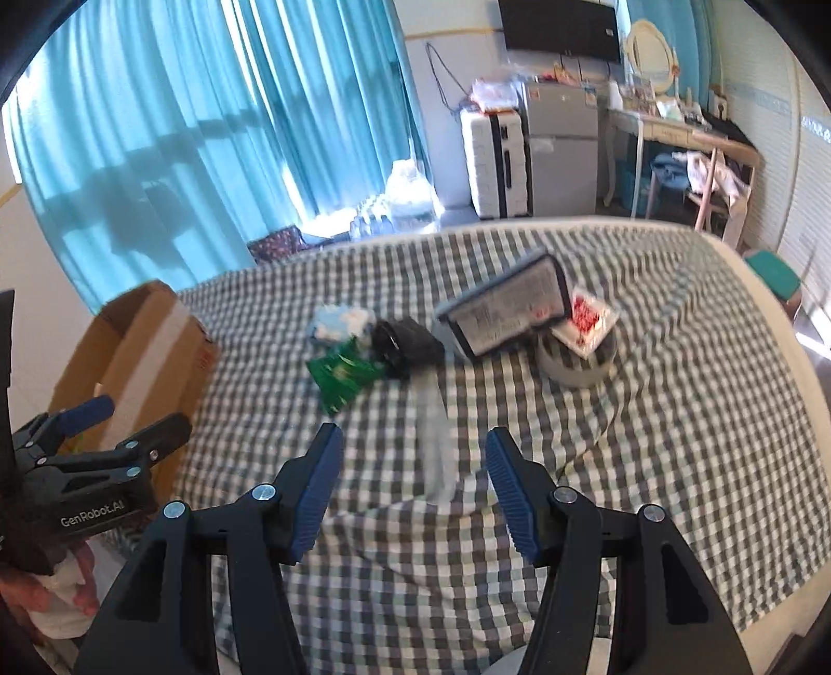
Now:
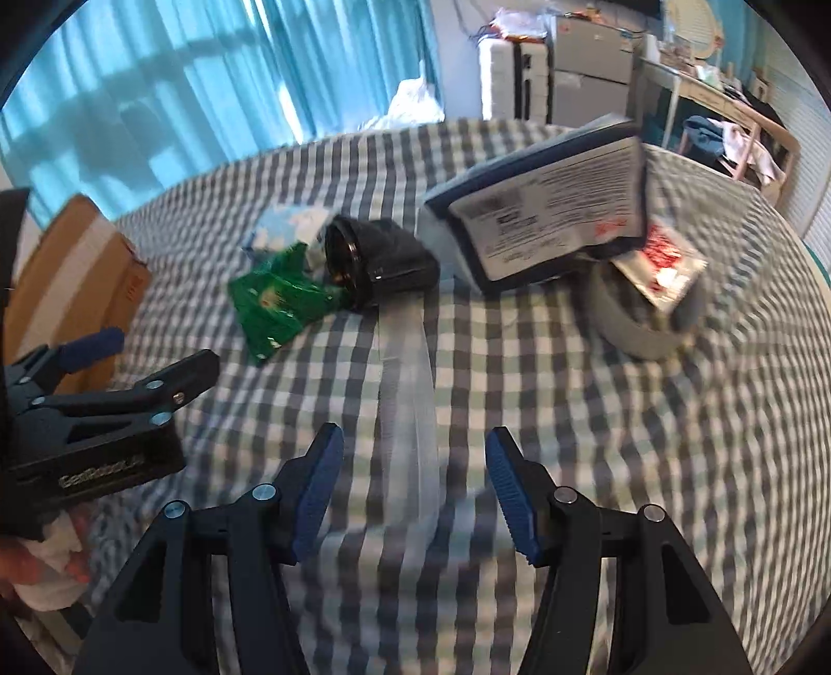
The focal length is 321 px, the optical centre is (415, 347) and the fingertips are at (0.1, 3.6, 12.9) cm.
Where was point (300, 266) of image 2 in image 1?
[355, 350]
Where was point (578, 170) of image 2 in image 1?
[520, 282]
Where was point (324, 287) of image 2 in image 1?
[373, 363]
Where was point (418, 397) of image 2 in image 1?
[438, 424]
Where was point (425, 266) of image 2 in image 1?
[436, 348]
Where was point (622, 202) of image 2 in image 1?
[550, 296]
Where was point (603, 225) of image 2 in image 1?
[540, 311]
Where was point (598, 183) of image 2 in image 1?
[533, 287]
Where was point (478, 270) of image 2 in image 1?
[467, 349]
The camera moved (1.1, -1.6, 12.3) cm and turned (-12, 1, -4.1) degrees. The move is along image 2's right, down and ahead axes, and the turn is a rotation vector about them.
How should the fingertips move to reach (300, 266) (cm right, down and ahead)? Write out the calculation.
Same point in image 1: (355, 350)
Lens distortion: too large to triangulate
Depth ≈ 20.3 cm
Right of the camera ≈ -7.8 cm
Down from the camera ≈ -5.5 cm
Offset = (right, down, depth) - fingertips = (-7.8, -5.5, 20.3) - (0.1, 3.6, 12.9) = (-7.9, -9.1, 7.4) cm
If I closed now, would that point be between the fingertips? no
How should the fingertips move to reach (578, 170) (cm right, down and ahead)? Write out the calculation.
Same point in image 1: (520, 282)
Lens distortion: too large to triangulate
Depth ≈ 11.7 cm
Right of the camera ≈ 7.5 cm
Down from the camera ≈ -8.2 cm
Offset = (right, down, depth) - fingertips = (7.5, -8.2, 11.7) - (0.1, 3.6, 12.9) = (7.4, -11.8, -1.2) cm
If I closed now, would that point be between the fingertips? no
